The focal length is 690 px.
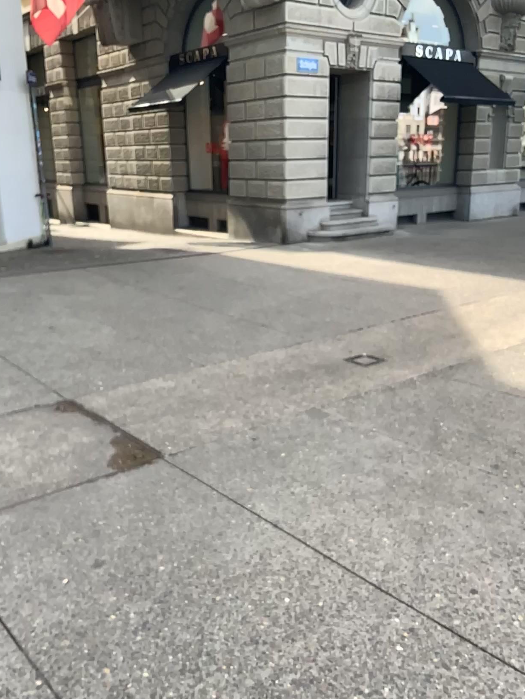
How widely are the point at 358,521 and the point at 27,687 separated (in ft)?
4.74

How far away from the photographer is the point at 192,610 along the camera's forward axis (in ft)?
7.67

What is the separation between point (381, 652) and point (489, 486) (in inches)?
50.9

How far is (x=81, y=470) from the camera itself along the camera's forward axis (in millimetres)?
3439

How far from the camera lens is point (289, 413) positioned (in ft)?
13.6

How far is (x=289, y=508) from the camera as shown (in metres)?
3.02

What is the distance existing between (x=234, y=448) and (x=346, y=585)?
1335 mm

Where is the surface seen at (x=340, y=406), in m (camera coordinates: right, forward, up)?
(0.48, 4.24, -0.36)

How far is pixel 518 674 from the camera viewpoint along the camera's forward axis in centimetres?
203

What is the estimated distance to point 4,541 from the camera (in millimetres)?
2799

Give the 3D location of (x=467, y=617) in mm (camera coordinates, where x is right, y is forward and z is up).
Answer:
(687, 2285, -900)

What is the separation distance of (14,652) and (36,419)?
2062 millimetres

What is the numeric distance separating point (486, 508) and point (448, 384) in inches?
66.8

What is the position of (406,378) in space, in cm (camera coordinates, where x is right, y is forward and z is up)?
(99, 473, -20)

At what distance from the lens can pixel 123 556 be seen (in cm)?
267

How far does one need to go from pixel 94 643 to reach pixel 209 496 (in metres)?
1.03

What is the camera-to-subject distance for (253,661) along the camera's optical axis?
2.11m

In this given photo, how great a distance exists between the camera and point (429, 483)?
324 cm
